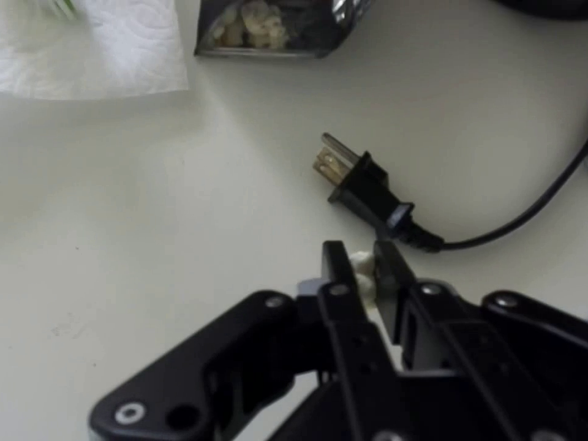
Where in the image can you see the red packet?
Not in this picture

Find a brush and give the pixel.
Not visible

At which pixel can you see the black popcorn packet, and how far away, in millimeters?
(275,28), 231 mm

